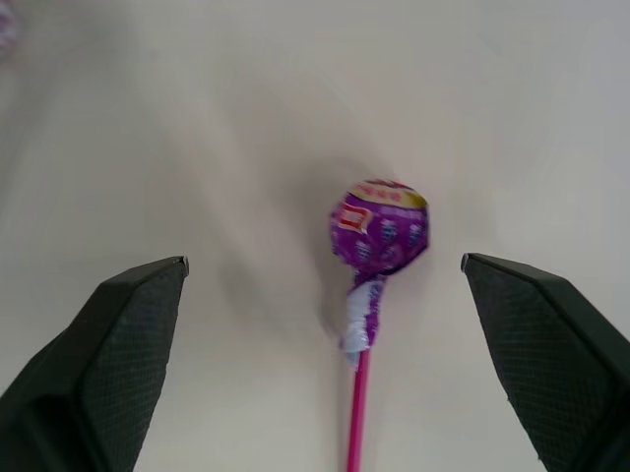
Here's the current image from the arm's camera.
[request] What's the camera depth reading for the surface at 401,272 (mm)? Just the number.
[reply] 117
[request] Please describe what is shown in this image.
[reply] A lollipop in a purple patterned wrapper with a pink stick lies on a pale surface between two dark gripper fingers, and part of another purple and pink object is visible at the upper left corner.
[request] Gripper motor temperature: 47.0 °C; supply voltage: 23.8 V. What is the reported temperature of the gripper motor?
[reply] 47.0 °C
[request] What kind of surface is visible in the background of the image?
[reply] The background is a plain, smooth, pale surface.
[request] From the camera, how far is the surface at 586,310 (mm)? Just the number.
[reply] 66
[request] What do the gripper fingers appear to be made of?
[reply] They appear to be made of a dark plastic or rubber-like material.
